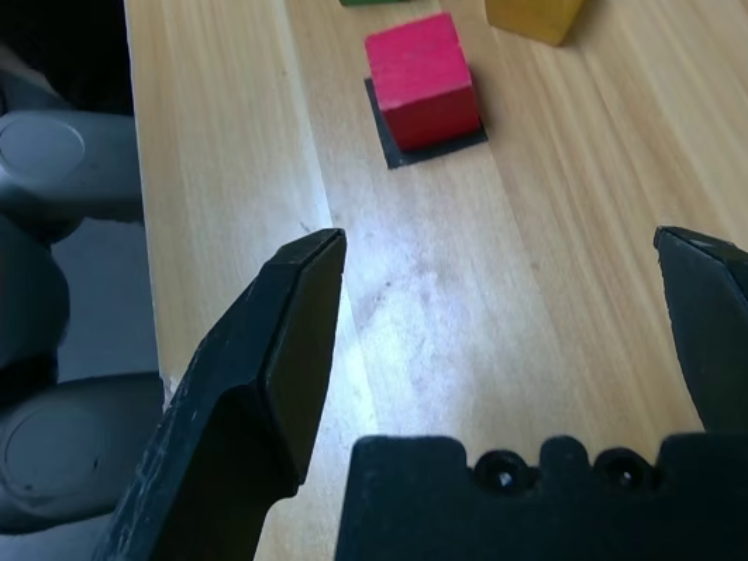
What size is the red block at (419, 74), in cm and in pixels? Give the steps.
Actual size ≈ 5.3 cm
Endpoints: (404, 24), (440, 141)
Size in the image = √((440 − 404)² + (141 − 24)²) = 122 px
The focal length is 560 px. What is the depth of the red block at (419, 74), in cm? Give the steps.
Depth = focal length × actual size ÷ size in the image = 560 × 5.3 ÷ 122 = 24.3 cm
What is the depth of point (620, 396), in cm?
21.7
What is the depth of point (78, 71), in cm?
109.8
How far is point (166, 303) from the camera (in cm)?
25.3
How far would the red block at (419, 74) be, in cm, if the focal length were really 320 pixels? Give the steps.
Depth = focal length × actual size ÷ size in the image = 320 × 5.3 ÷ 122 = 13.9 cm
